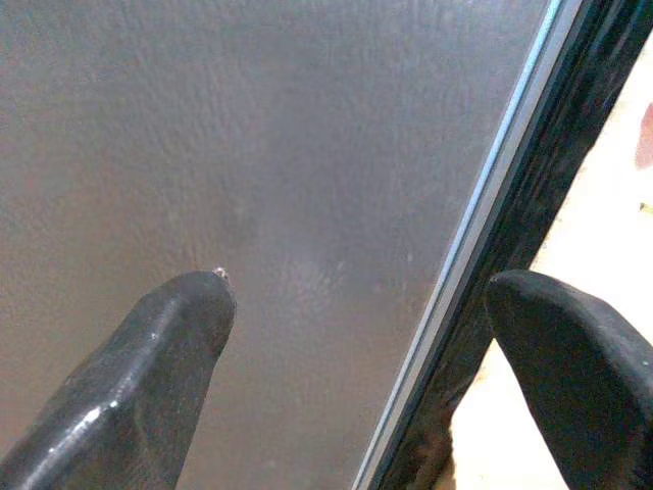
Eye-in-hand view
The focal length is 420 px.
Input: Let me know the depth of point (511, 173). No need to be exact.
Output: 0.19 metres
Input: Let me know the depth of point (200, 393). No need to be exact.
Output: 0.08 metres
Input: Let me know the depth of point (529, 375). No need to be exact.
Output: 0.08 metres
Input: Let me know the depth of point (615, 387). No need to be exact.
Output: 0.06 metres
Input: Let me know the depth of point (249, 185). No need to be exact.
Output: 0.19 metres
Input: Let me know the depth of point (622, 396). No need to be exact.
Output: 0.06 metres
